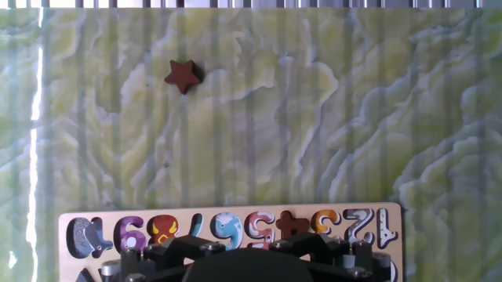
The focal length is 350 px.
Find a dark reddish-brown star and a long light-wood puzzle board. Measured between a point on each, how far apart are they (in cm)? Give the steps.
Dark reddish-brown star: at (182, 77), depth ≈ 40.8 cm
Long light-wood puzzle board: at (96, 233), depth ≈ 41.5 cm
Offset in the image plane ≈ 20.7 cm
Depth offset = 41.5 - 40.8 = 0.7 cm
Total distance = √(offset in the image plane² + depth offset²) = √(20.7² + 0.7²) = 20.7 cm
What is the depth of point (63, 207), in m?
0.42
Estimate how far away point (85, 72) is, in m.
0.42
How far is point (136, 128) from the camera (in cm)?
42.1
